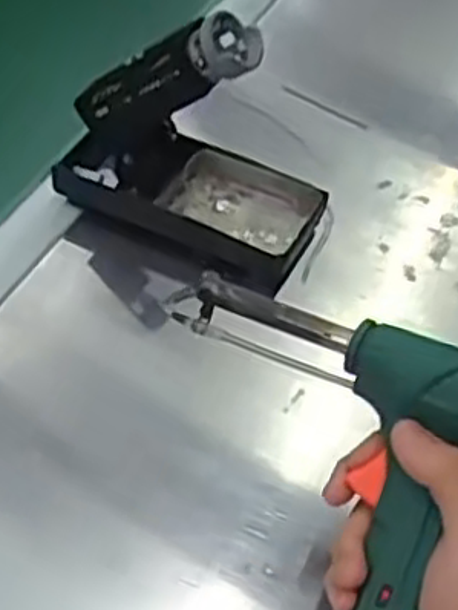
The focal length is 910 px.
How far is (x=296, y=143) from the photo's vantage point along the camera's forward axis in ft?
2.345

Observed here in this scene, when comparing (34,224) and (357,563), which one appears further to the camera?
(34,224)

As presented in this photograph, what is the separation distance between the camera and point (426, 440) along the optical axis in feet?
1.299

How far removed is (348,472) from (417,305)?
199mm

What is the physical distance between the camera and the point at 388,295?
60.1 cm

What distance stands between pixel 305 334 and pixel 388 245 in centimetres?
20.2

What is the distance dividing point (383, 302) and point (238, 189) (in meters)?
0.129

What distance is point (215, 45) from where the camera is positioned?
557 mm

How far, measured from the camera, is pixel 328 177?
683 millimetres

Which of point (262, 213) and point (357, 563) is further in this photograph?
point (262, 213)

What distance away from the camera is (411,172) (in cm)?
69.9

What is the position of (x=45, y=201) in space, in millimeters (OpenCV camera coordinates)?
(-127, -70, 638)

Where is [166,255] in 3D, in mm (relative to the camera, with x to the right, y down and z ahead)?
(-43, -32, 620)

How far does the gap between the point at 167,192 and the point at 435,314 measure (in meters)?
0.192

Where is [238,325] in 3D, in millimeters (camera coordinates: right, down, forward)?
(4, 11, 467)

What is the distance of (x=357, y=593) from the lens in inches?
15.70

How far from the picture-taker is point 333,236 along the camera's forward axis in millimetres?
642

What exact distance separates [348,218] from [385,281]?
0.069 metres

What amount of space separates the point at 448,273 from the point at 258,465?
0.178 metres

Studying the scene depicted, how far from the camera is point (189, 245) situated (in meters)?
0.603
